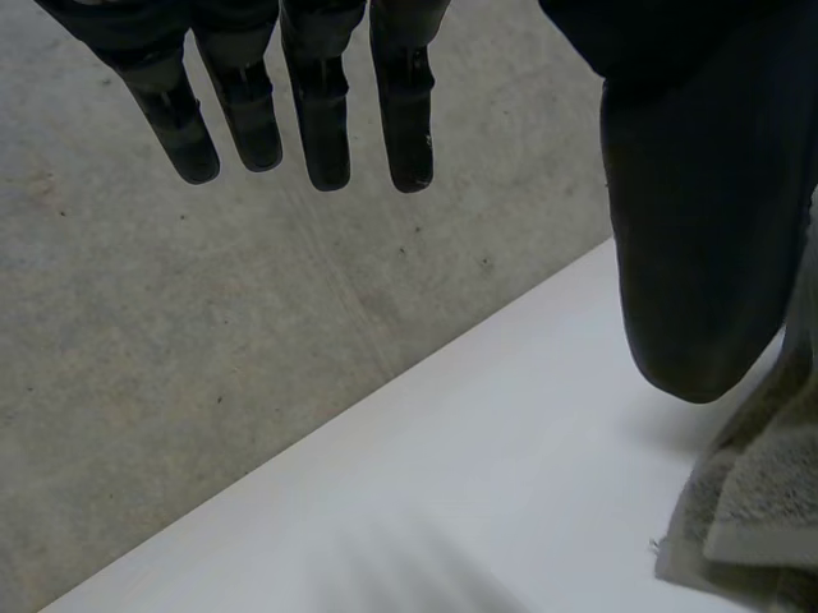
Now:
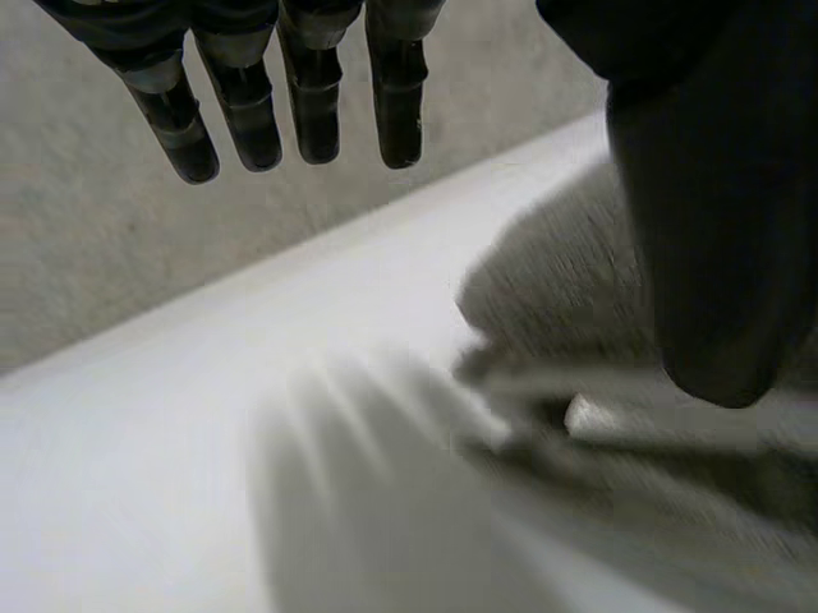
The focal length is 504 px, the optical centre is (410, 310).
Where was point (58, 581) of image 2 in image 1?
out of view
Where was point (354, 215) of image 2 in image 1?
[422, 355]
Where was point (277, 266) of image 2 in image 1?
[364, 422]
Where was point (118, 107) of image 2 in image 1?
[204, 291]
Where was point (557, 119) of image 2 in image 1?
[596, 236]
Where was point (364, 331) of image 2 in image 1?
[511, 512]
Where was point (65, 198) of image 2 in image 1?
[159, 381]
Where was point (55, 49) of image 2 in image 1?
[151, 250]
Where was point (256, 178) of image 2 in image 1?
[329, 335]
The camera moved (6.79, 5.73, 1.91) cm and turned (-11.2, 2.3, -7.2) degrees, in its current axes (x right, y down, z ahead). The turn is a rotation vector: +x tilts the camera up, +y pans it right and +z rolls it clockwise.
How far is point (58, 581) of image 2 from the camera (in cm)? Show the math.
Match in image 1: out of view, so can't triangulate
Depth: about 19.9 cm
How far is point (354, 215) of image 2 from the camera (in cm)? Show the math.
Match in image 1: (422, 355)
Lens distortion: small
Corrected for the turn = (422, 355) rotated by (11.2, -2.3, 7.2) degrees = (402, 256)
Parallax in x = 402 - 354 = 48 px
Pixels from centre = 402 - 410 = -8 px
Depth = (focal length * move right - pixels from centre * move ahead) / parallax = (504 * 6.79 - (-8) * 1.91) / 48 = (3422.16 - (-15.28)) / 48 = 3437.44 / 48 = 71.6 cm
